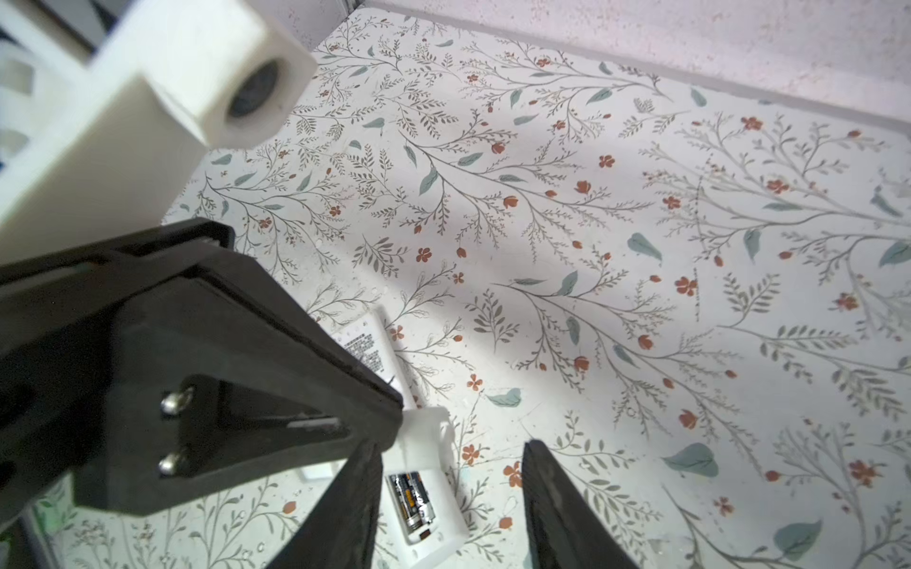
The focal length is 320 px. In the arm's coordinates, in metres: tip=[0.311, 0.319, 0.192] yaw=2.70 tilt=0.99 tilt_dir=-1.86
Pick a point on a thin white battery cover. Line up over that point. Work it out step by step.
Thin white battery cover: pixel (426, 433)
Going straight down, the gripper lands at: (502, 462)
Offset right in the image: about -0.014 m
Offset up in the image: about 0.009 m
Image right, in the arm's axes = (cos(yaw), sin(yaw)) = (cos(2.70), sin(2.70)) = (-0.904, 0.427)
Image up, in the arm's axes = (-sin(yaw), cos(yaw)) = (-0.427, -0.904)
Move = offset right * image right + offset up * image up = -0.014 * (-0.904, 0.427) + 0.009 * (-0.427, -0.904) = (0.009, -0.014) m
Goal = tip + move = (0.311, 0.319) + (0.009, -0.014) = (0.320, 0.305) m
Length of the move = sqrt(0.009^2 + (-0.014)^2) = 0.017 m
Lined up to begin with (within 0.02 m)? 0.017 < 0.02, so yes
